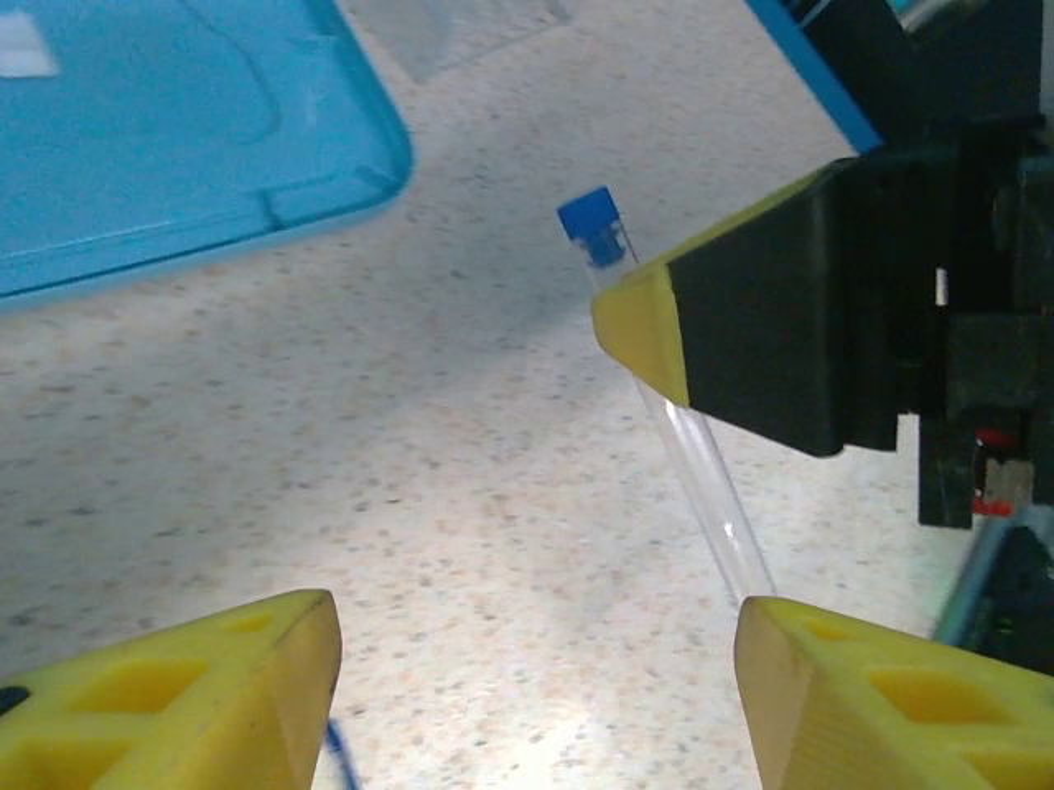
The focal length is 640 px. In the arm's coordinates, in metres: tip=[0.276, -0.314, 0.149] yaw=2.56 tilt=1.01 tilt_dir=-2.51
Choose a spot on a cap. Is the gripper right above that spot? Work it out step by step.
Cap: pixel (593, 223)
Spot straight below the gripper: (328, 665)
Gap right in the image ≈ 0.031 m
Gap up in the image ≈ 0.107 m
Image right, in the arm's axes = (cos(yaw), sin(yaw)) = (cos(2.56), sin(2.56)) = (-0.836, 0.549)
Image up, in the arm's axes = (-sin(yaw), cos(yaw)) = (-0.549, -0.836)
Move = gap right × image right + gap up × image up = 0.031 × (-0.836, 0.549) + 0.107 × (-0.549, -0.836) = (-0.085, -0.072) m
New position = tip + move = (0.276, -0.314) + (-0.085, -0.072) = (0.191, -0.386) m
Distance to move = √((-0.085)² + (-0.072)²) = 0.111 m
Lined up (within 0.02 m)? 0.111 ≥ 0.02, so no
